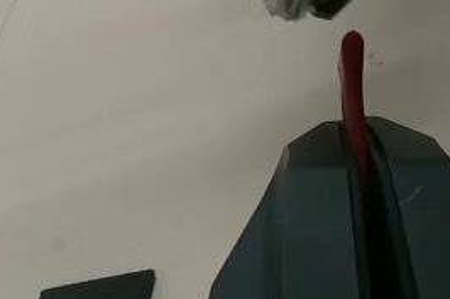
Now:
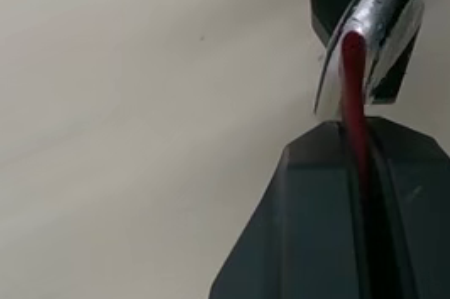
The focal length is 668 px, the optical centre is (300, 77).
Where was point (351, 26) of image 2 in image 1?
moved
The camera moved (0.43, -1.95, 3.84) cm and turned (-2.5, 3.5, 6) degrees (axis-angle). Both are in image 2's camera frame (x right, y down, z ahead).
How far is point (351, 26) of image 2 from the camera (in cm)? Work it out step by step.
Same point in image 1: it moved, so can't triangulate
Estimated depth ~ 11.7 cm
